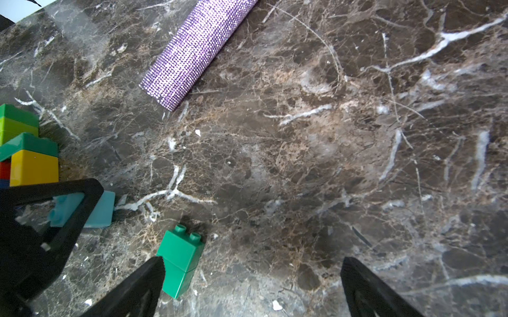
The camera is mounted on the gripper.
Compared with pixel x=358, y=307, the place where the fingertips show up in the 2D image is higher.
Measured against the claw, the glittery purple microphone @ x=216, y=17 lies left.
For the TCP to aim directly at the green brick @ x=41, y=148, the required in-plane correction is 9.8 inches to the left and 0.4 inches up.
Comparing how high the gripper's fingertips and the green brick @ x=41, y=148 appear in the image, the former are lower.
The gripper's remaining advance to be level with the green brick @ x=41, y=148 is 5.1 inches.
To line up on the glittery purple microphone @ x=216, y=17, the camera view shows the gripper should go up.
